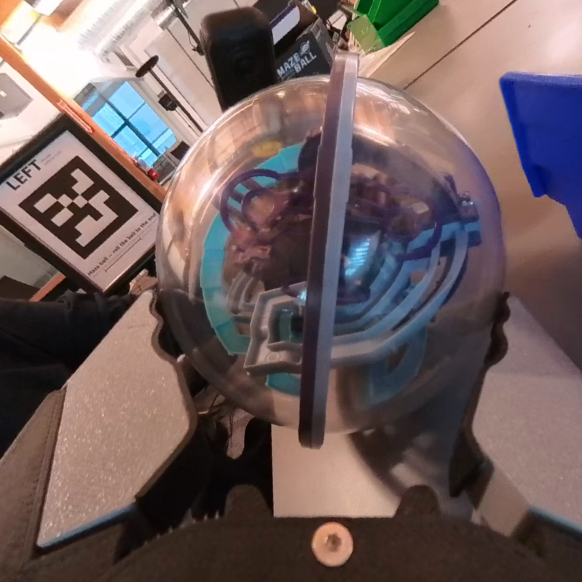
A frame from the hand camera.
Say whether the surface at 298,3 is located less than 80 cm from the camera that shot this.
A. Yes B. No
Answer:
A. Yes
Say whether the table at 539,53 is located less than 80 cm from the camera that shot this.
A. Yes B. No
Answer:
A. Yes
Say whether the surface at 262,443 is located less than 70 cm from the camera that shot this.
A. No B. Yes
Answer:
B. Yes
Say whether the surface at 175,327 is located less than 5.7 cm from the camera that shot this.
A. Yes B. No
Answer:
B. No
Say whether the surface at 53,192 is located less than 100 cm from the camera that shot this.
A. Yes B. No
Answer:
A. Yes
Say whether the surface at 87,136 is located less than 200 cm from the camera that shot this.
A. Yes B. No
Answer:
A. Yes
